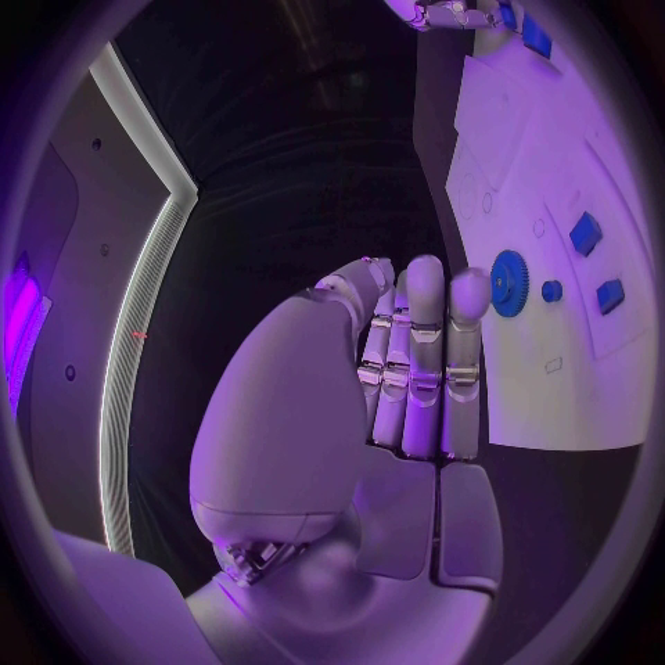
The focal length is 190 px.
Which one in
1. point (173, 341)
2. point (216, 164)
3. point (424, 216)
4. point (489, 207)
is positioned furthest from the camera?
point (216, 164)

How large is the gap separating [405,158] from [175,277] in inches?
66.71

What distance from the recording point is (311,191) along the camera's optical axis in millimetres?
917

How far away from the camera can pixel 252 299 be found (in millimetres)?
844

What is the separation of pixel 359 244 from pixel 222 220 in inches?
38.92

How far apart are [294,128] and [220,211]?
706mm

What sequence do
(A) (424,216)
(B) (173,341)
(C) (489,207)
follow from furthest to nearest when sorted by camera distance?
(B) (173,341) > (A) (424,216) > (C) (489,207)

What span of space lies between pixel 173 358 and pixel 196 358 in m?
0.249

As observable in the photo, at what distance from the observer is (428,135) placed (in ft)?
1.162

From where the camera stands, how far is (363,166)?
2.886ft

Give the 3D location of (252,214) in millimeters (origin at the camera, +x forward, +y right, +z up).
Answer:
(999, -504, 579)

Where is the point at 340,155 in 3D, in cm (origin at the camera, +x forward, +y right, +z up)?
(93.6, 2.8, 84.5)

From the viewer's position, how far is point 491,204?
6.78 inches

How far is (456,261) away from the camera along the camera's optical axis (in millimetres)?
308

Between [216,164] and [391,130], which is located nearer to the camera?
[391,130]

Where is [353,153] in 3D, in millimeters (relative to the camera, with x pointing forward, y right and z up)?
(920, 110, 851)

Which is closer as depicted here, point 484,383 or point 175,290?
point 484,383

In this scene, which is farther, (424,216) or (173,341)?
(173,341)

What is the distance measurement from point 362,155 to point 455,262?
92.5 centimetres

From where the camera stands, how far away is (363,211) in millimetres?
809

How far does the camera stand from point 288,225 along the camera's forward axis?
0.897 metres

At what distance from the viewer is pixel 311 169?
963 millimetres

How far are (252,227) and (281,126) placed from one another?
690mm
